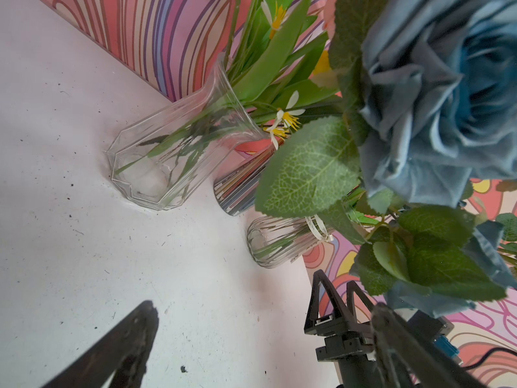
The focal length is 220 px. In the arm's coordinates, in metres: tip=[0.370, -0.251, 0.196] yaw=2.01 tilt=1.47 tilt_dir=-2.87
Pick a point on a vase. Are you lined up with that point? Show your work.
Vase: pixel (169, 150)
Where the gripper would land if lowered straight down: (51, 382)
Offset right in the picture: about -0.041 m (as if seen from straight overhead; perspective puts the point's pixel right of the landing spot)
Offset up in the picture: about 0.174 m
Picture right, in the arm's axes = (cos(yaw), sin(yaw)) = (cos(2.01), sin(2.01)) = (-0.425, 0.905)
Picture up, in the arm's axes = (-sin(yaw), cos(yaw)) = (-0.905, -0.425)
Move = offset right * picture right + offset up * picture up = -0.041 * (-0.425, 0.905) + 0.174 * (-0.905, -0.425) = (-0.140, -0.111) m
Target = tip + move = (0.370, -0.251) + (-0.140, -0.111) = (0.230, -0.362) m
Length of the move = sqrt((-0.140)^2 + (-0.111)^2) = 0.179 m
Lined up (within 0.02 m)? 0.179 >= 0.02, so no
